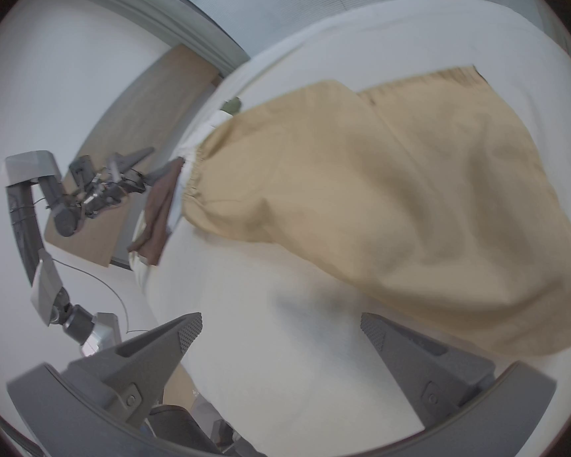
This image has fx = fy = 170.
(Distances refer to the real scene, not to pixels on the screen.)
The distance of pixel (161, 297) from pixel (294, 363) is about 34.1 cm.
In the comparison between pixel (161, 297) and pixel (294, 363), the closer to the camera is pixel (294, 363).
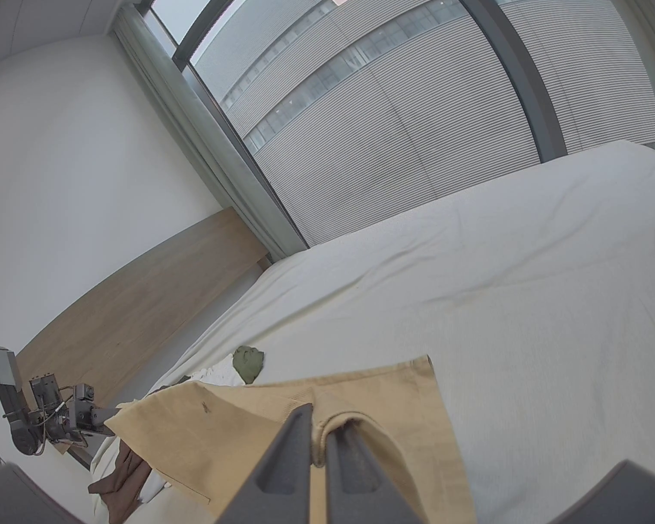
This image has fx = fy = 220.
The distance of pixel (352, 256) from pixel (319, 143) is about 68.7 cm.
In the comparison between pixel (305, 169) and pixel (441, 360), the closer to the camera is pixel (441, 360).
